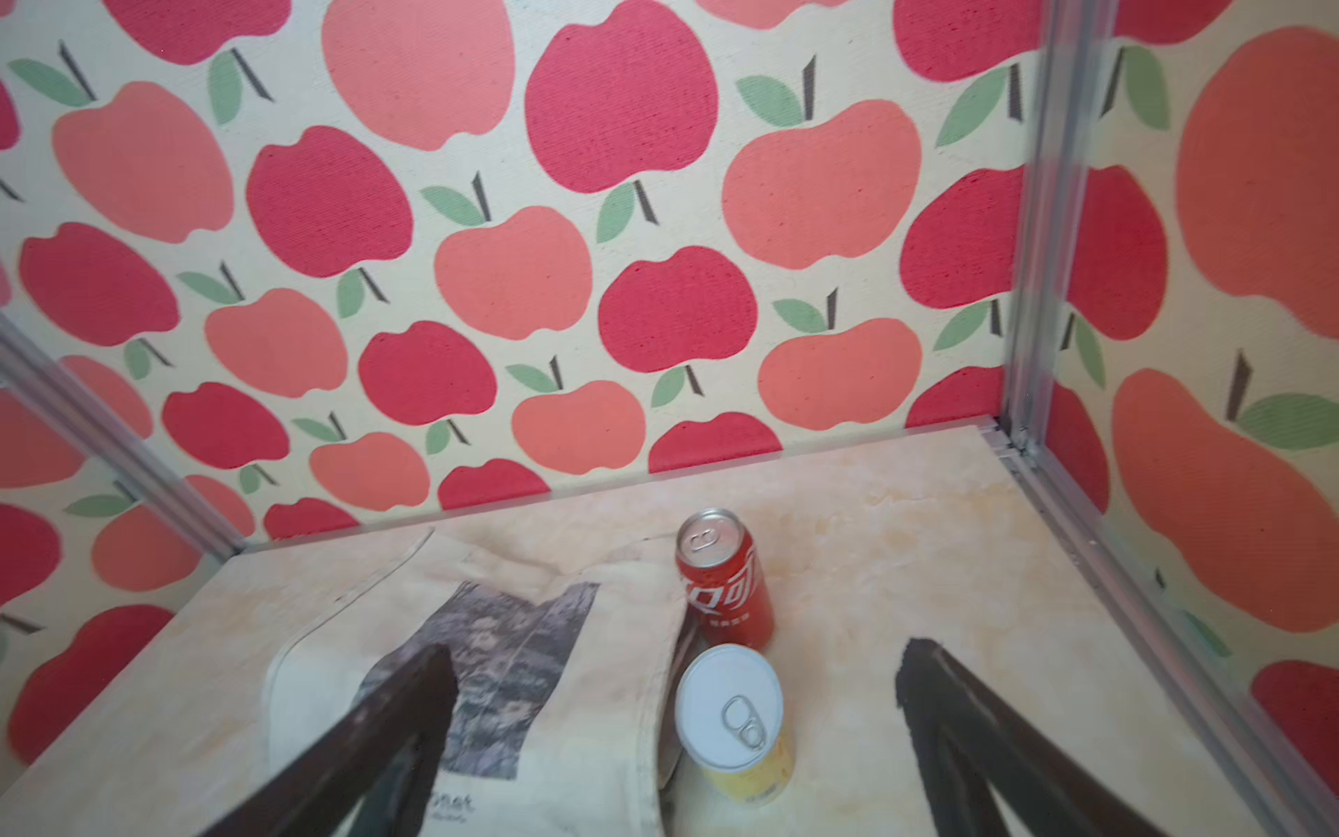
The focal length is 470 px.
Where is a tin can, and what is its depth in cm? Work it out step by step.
Position in the image: (713, 553)
Edge pixels: (687, 592), (762, 571)
Span in the image = sqrt((762 - 687)^2 + (592 - 571)^2) = 78 px
Physical span ≈ 5.9 cm
Distance = focal length * physical span / span in the image = 470 * 5.9 / 78 = 35.6 cm
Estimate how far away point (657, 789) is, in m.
0.309
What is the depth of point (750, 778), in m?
0.296
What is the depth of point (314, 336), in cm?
60.0
